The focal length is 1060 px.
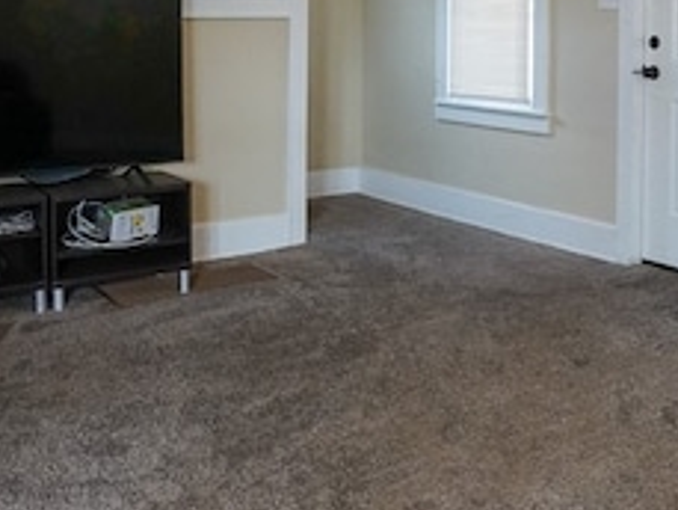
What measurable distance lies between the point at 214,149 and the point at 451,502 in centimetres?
268

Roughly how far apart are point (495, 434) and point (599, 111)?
2.37m

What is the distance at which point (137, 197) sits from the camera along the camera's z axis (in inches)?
163

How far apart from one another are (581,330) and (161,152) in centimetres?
180

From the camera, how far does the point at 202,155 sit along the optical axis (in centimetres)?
474

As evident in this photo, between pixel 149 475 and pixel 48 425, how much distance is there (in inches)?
18.5

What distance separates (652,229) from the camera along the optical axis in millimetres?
4610

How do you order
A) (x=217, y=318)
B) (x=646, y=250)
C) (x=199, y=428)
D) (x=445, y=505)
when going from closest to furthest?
(x=445, y=505), (x=199, y=428), (x=217, y=318), (x=646, y=250)

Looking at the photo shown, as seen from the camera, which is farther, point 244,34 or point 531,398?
point 244,34

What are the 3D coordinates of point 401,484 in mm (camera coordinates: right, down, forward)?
(150, 536, 2524)

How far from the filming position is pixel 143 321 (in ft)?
12.8

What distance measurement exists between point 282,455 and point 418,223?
9.90ft

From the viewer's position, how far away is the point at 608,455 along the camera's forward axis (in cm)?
266

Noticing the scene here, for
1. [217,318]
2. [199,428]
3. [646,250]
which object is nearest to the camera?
[199,428]

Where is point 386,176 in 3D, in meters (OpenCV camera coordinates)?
(0.29, -0.47, 6.28)

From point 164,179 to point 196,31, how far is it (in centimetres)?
71

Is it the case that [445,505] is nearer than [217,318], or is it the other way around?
[445,505]

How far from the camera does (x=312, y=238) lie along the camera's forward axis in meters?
5.22

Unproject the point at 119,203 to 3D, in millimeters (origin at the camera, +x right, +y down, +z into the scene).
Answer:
(-829, -203, 4120)

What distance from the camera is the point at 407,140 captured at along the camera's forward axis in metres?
6.08

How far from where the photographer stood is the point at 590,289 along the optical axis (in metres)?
4.28

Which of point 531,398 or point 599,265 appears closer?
point 531,398

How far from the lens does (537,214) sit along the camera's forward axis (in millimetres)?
5169
